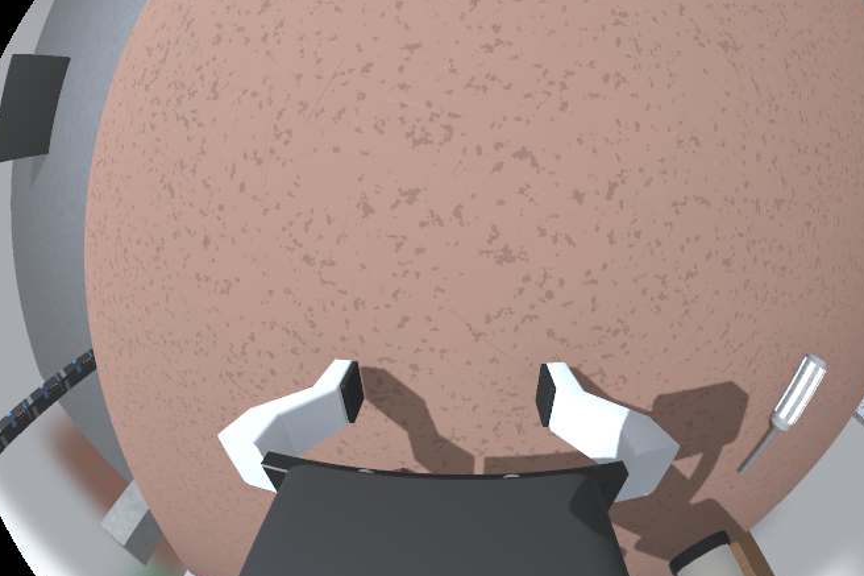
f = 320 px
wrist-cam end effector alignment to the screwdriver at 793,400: right: 24 cm, down: 4 cm
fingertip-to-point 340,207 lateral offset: left: 4 cm
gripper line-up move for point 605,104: right: 6 cm, up: 11 cm
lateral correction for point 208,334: left
